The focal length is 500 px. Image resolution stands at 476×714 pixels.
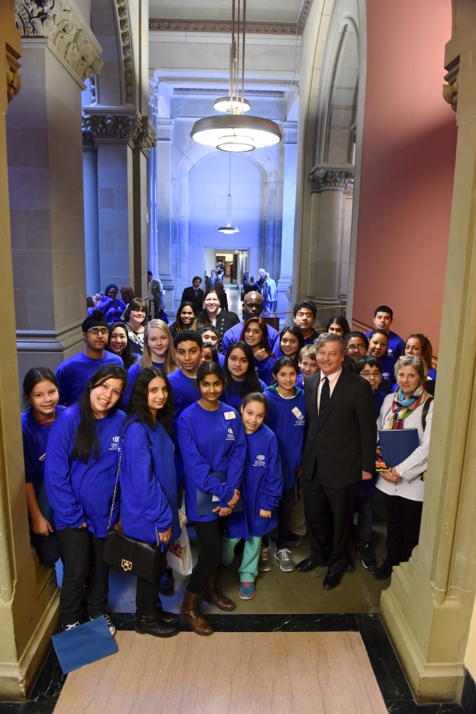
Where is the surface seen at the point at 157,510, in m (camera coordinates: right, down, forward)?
(-0.44, 0.84, 2.71)

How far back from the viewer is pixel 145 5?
909 centimetres

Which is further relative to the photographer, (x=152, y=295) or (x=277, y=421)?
(x=152, y=295)

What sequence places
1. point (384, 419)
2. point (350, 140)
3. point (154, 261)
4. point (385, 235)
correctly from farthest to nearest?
point (154, 261) > point (350, 140) > point (385, 235) > point (384, 419)

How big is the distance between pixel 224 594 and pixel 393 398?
5.73 feet

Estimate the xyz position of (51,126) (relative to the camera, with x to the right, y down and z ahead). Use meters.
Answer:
(-1.68, -2.07, 4.45)

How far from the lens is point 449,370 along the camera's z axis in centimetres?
246

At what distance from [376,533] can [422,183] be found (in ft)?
11.5

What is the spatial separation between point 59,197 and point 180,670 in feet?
13.1

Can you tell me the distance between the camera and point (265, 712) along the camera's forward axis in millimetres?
2496

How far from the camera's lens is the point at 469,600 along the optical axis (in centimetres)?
256

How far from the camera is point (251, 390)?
3674 millimetres

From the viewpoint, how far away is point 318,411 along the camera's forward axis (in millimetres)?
3352

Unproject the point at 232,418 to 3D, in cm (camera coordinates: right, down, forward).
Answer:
(-3, 37, 304)

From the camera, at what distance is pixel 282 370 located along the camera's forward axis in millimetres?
3414

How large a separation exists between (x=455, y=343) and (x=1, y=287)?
2203 mm

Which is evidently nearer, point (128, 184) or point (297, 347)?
point (297, 347)

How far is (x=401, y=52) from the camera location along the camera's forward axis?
5.69 m

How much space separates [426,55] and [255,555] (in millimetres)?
5019

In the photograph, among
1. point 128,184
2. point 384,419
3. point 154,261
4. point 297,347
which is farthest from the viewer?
point 154,261

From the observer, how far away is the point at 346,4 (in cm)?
846

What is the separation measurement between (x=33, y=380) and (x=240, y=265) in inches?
864
